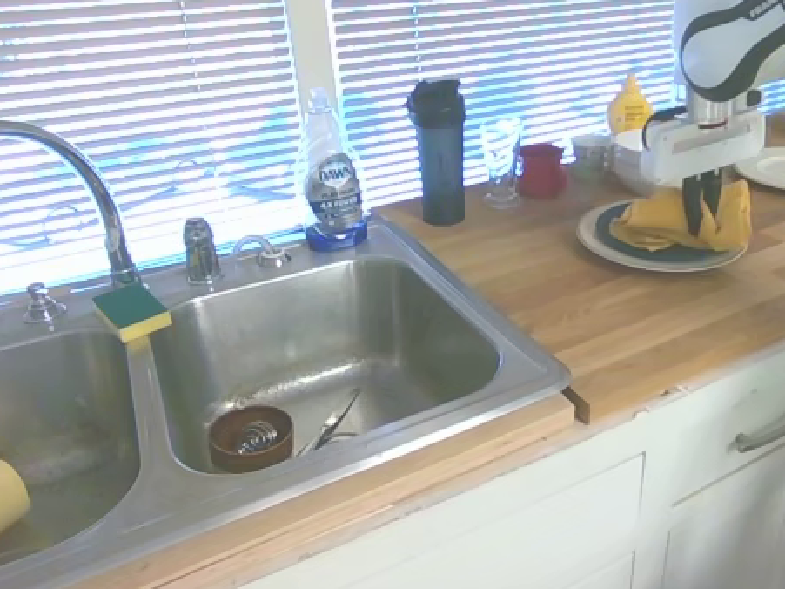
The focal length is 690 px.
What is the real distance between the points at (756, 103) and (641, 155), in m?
0.174
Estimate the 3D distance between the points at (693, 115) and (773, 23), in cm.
20.8
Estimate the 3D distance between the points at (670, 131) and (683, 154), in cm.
4.1
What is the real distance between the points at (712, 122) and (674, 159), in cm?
7.0
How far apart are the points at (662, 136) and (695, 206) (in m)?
0.136
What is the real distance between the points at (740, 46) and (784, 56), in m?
0.085
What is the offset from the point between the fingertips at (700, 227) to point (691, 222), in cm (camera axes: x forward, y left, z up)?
-0.5, 1.5, 0.8
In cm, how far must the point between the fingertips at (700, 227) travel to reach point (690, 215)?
2.7
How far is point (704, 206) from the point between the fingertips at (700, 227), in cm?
4.0
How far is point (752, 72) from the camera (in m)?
0.759
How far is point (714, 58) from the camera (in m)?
0.760
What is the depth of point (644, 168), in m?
0.932
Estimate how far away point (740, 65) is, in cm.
74.9
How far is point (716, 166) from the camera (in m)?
0.974
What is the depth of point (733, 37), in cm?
74.3
